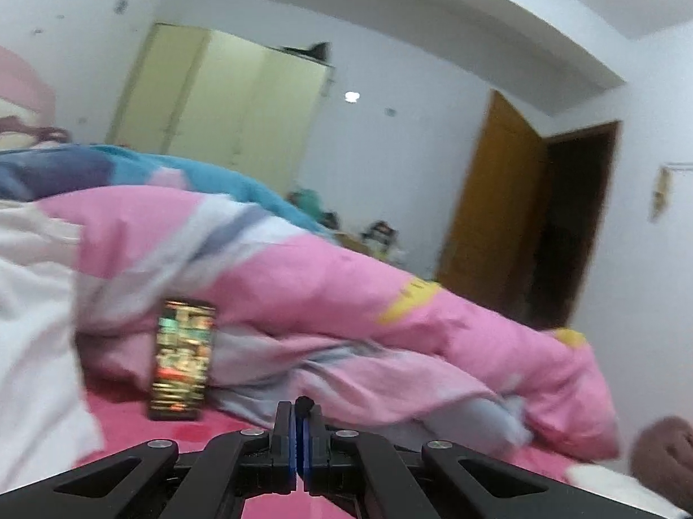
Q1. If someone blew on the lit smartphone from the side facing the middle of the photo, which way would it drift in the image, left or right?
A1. Left.

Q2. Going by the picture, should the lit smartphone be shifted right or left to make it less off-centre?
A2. Right.

